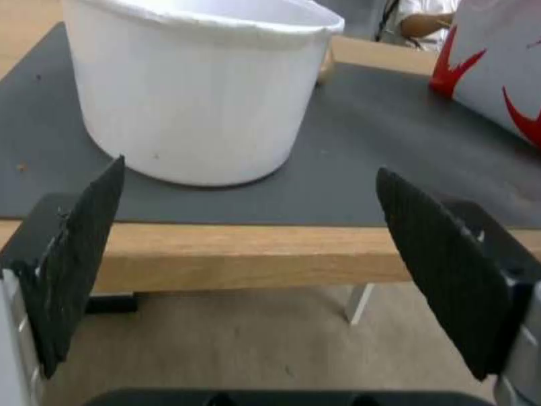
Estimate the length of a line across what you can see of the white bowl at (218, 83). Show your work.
True span ≈ 17.6 cm
Opposite edges: (71, 50), (307, 103)
Span in pixels = sqrt((307 - 71)^2 + (103 - 50)^2) = 242 px
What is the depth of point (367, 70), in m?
0.605
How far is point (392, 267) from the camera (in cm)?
25.6
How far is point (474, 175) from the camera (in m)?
0.348
